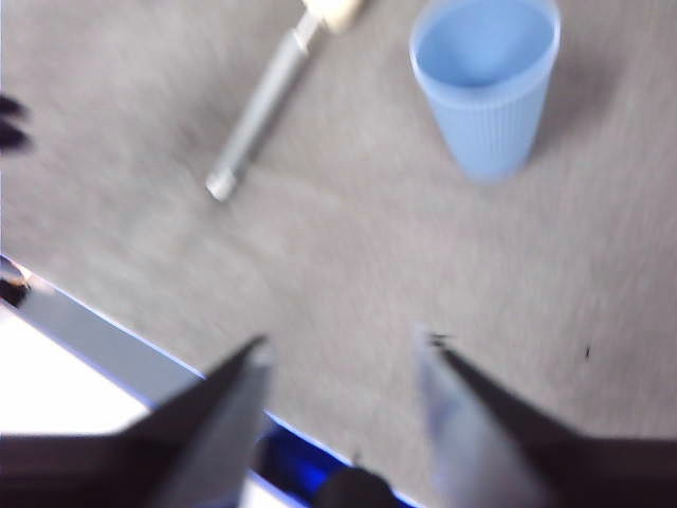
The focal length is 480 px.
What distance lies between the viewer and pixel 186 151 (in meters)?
0.473

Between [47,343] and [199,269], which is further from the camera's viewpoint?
[47,343]

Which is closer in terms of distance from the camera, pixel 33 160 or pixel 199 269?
pixel 199 269

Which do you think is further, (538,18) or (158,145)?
(158,145)

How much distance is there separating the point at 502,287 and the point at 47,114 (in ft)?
1.813

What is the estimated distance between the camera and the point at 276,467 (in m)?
0.349

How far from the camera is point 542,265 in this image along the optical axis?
0.328 m

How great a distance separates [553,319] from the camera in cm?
31.4

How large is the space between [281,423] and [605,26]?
0.394m

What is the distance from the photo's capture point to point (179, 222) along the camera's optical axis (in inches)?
17.51

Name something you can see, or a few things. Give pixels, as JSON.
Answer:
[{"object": "cup", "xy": [488, 85]}]

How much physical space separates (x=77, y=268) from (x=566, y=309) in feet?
1.420

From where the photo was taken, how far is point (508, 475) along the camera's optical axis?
7.8 centimetres

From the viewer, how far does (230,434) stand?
0.303 ft

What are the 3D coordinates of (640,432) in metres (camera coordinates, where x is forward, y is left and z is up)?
(0.278, -0.171, -0.105)

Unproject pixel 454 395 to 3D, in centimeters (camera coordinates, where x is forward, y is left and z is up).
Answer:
(9.9, -2.2, -2.9)

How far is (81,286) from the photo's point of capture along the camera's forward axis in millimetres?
455

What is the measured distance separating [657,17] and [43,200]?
1.959 feet
